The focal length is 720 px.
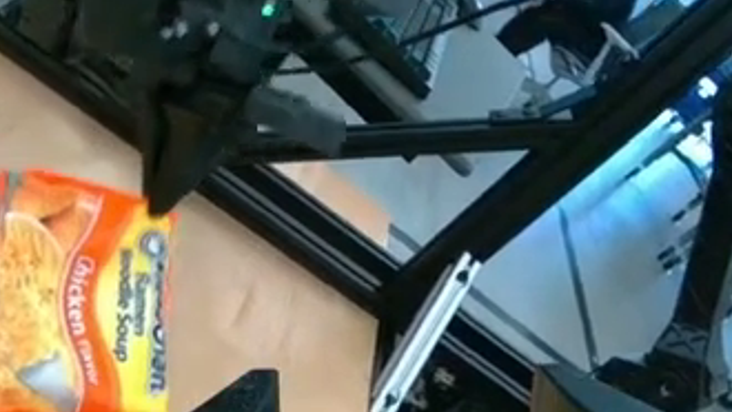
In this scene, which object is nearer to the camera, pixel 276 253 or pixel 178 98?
pixel 178 98

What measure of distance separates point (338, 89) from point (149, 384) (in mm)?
521

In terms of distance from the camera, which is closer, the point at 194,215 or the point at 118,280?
the point at 118,280

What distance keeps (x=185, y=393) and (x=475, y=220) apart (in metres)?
0.270

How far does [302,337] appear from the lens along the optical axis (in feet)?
1.803

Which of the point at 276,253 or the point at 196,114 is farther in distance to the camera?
the point at 276,253

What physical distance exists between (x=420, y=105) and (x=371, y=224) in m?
0.185

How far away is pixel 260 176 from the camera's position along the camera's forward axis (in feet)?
2.038

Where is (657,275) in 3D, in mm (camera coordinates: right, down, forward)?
(1812, 444, 4535)

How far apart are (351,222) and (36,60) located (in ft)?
1.021

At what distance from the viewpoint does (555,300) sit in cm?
326.6

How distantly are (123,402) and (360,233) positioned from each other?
1.128 feet

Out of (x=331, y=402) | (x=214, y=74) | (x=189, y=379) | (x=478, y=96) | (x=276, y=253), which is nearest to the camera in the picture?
(x=214, y=74)

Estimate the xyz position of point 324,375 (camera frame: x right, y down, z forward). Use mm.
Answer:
(-32, 129, 537)

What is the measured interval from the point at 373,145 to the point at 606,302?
3384 mm

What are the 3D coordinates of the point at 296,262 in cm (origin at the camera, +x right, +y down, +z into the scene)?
(-6.1, 4.9, 61.1)

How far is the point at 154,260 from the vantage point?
447 millimetres

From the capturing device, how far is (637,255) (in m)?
4.564

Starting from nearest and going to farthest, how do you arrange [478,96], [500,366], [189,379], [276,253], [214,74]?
[214,74]
[189,379]
[276,253]
[500,366]
[478,96]

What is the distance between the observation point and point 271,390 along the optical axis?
96mm

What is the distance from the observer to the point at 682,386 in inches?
25.10

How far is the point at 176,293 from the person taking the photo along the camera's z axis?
489mm

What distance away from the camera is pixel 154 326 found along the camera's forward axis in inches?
16.10
